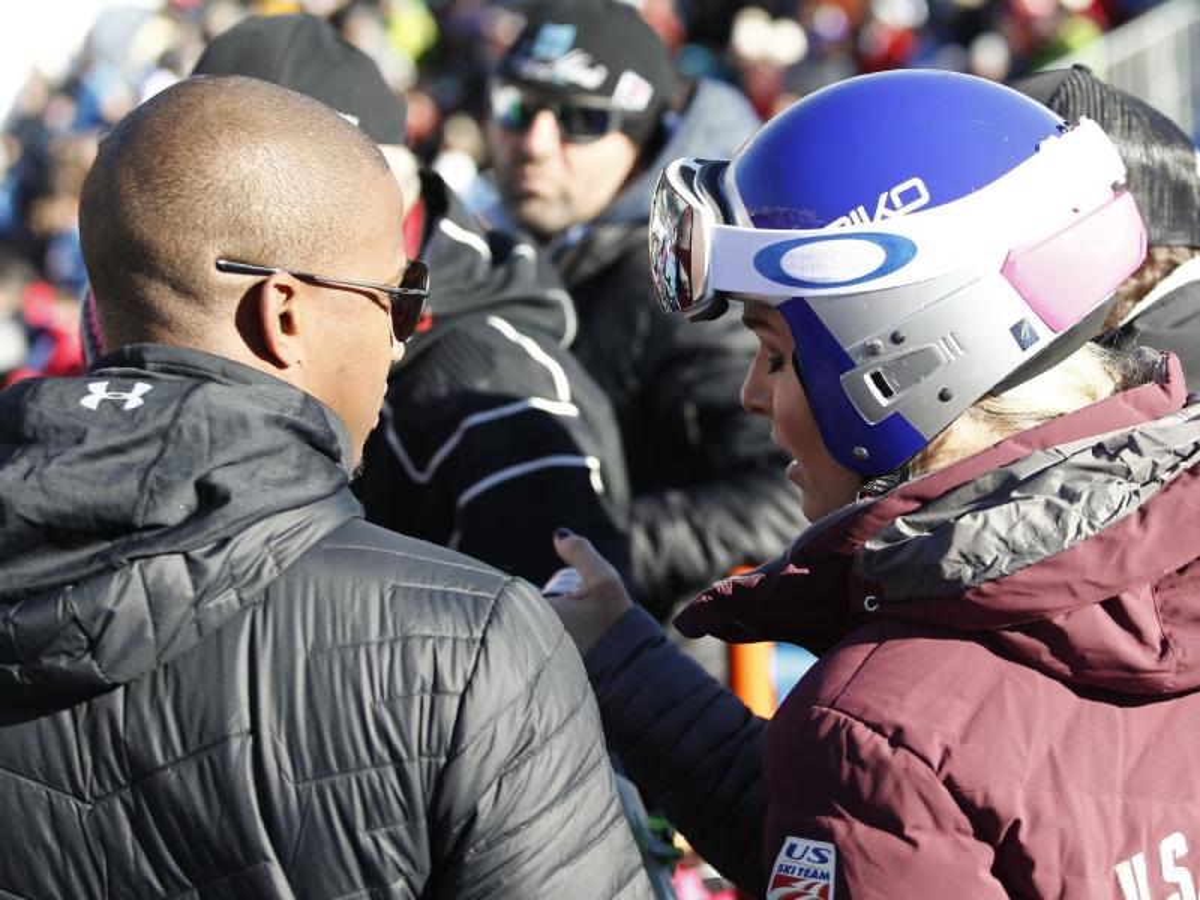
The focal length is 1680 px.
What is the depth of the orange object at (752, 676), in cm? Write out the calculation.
Edge pixels: (760, 642), (765, 718)
True size ≈ 19.6 cm
Size in pixels = sqrt((765 - 760)^2 + (718 - 642)^2) = 76 px
Depth = focal length * true size / size in pixels = 1680 * 19.6 / 76 = 433.3 cm
